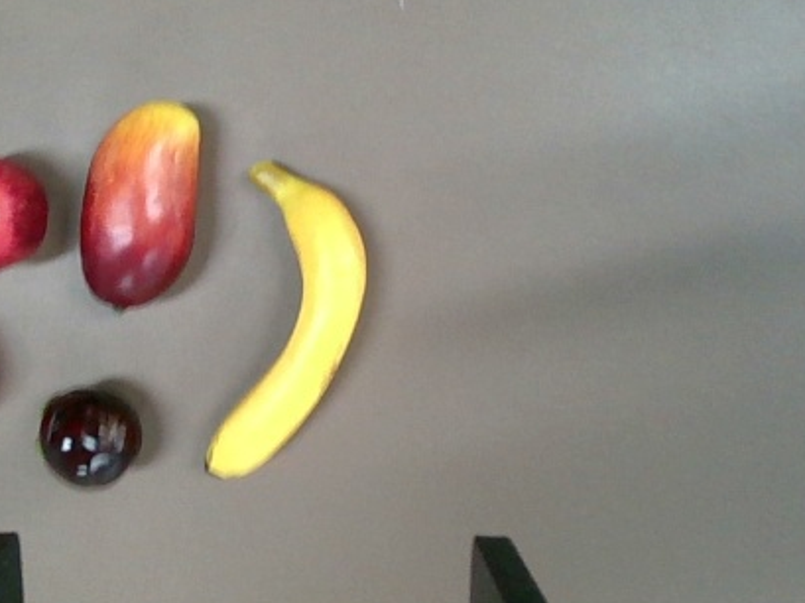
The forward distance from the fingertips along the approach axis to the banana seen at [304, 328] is 276 mm.
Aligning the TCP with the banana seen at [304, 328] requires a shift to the right.
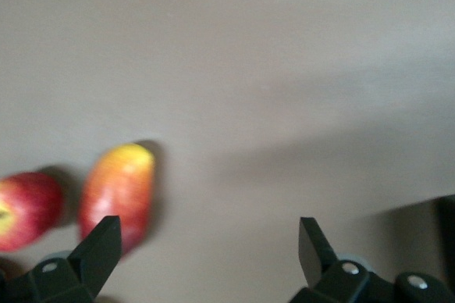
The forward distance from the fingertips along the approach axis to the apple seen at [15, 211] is 105 mm.
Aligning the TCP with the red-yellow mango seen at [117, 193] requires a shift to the left.
